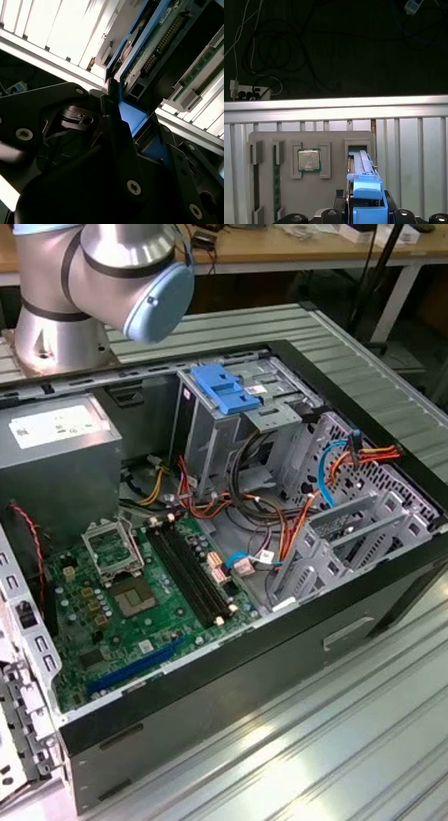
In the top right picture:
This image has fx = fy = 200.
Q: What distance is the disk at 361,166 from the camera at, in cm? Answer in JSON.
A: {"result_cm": 18.9}
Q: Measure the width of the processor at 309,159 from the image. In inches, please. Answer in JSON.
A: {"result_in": 1.4}
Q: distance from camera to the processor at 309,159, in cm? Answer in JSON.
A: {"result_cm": 32.5}
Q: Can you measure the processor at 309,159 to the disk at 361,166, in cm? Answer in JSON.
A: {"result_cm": 15.7}
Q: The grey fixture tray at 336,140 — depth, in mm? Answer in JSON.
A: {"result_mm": 337}
